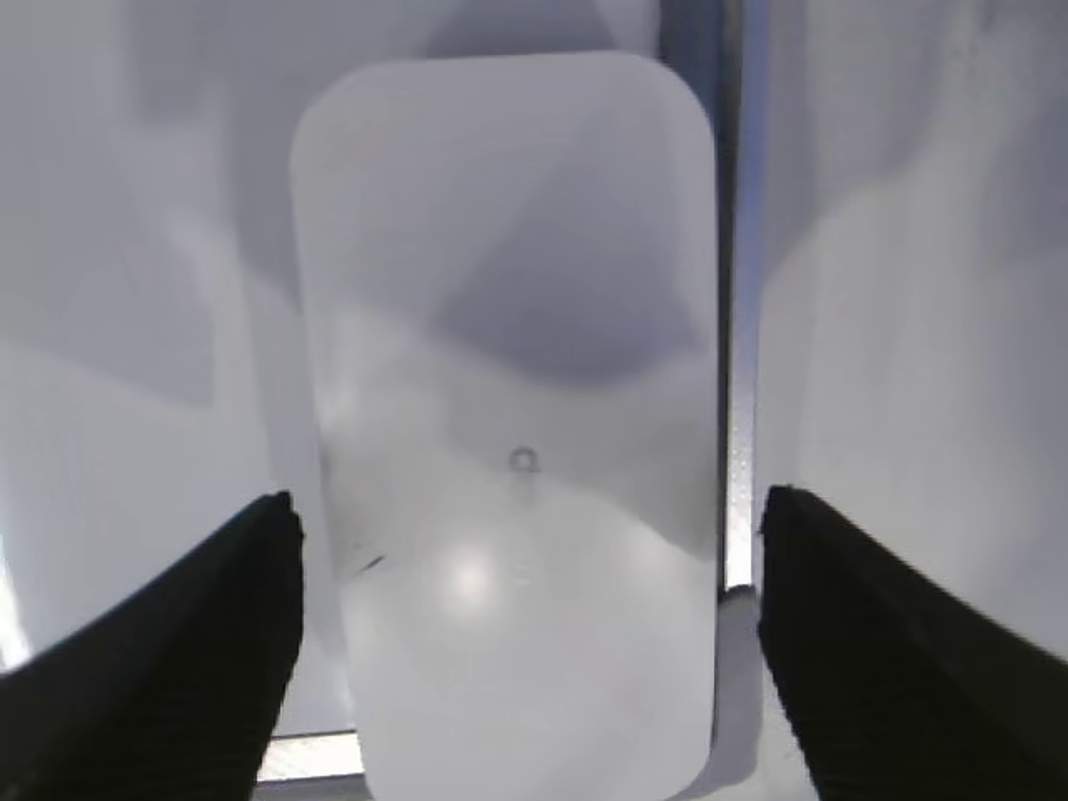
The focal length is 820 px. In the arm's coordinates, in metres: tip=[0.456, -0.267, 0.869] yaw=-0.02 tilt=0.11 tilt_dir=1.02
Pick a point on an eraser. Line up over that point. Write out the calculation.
Eraser: at (509, 384)
Going straight down, the gripper lands at: (525, 508)
Offset right in the image ≈ -0.002 m
Offset up in the image ≈ 0.020 m
Image right, in the arm's axes = (cos(yaw), sin(yaw)) = (cos(-0.02), sin(-0.02)) = (1.000, -0.020)
Image up, in the arm's axes = (-sin(yaw), cos(yaw)) = (0.020, 1.000)
Move = offset right × image right + offset up × image up = -0.002 × (1.000, -0.020) + 0.020 × (0.020, 1.000) = (-0.002, 0.020) m
New position = tip + move = (0.456, -0.267) + (-0.002, 0.020) = (0.454, -0.247) m
Length of the move = √((-0.002)² + 0.020²) = 0.02010 m
Lined up before moving (within 0.02 m)? 0.02010 ≥ 0.02, so no
